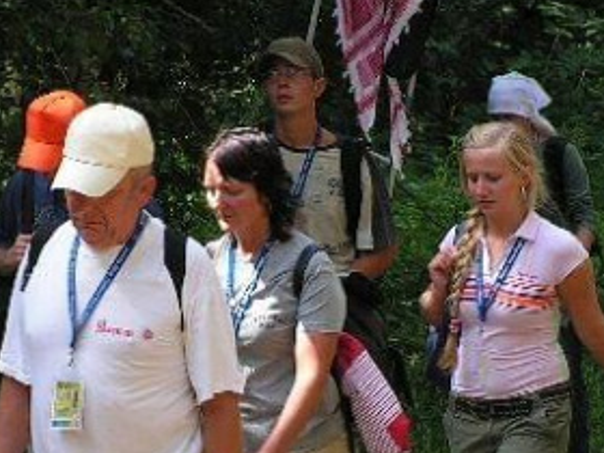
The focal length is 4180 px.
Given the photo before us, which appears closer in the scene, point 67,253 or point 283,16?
point 67,253

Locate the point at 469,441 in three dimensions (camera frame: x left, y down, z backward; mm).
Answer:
(-512, 657, -12784)

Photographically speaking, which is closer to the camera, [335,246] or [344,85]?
[335,246]

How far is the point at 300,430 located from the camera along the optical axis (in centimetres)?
1139

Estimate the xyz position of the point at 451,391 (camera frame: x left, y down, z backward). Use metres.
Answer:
(-0.47, 0.51, -12.96)

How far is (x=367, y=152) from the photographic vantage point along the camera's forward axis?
15.1 metres

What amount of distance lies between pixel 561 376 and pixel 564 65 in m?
18.7

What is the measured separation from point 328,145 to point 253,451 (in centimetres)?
329

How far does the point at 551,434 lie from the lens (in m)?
12.6

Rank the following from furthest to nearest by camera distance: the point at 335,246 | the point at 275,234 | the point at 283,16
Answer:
the point at 283,16, the point at 335,246, the point at 275,234

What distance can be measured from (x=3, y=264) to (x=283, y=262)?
9.34 ft

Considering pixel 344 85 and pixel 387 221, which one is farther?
pixel 344 85

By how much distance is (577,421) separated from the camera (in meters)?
20.0

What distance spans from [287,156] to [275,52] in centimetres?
63

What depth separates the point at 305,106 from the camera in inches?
580

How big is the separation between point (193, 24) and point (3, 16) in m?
2.42

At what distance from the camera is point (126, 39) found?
62.2 feet

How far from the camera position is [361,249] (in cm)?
1499

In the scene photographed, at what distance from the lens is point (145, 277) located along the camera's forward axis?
1017 cm

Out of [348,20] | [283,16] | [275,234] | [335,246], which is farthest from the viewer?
[283,16]

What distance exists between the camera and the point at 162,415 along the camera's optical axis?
33.1 feet

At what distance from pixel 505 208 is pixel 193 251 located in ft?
8.14

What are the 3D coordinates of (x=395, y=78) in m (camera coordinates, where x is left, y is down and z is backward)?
(-0.42, -0.66, -18.75)
